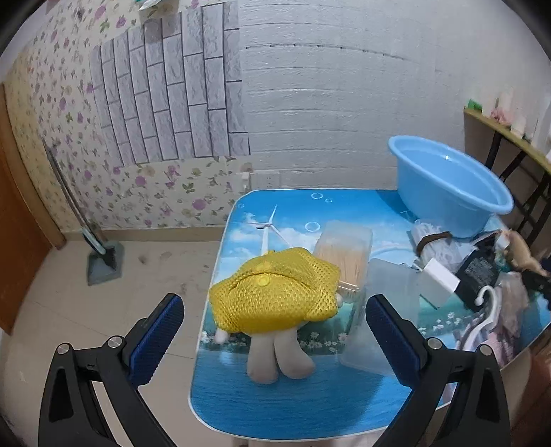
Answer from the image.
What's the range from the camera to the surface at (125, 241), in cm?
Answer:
about 107.9 centimeters
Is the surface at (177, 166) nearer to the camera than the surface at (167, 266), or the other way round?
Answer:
the surface at (177, 166)
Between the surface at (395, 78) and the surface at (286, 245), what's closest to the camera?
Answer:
the surface at (286, 245)
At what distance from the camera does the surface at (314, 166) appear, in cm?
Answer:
about 79.3 centimeters
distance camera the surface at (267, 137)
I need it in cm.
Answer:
about 72.5 centimeters
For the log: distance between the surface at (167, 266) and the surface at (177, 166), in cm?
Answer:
about 47.9 centimeters
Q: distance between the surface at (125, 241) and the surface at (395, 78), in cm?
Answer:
about 153.8 centimeters
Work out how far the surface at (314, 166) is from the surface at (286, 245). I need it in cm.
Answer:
about 59.0 centimeters
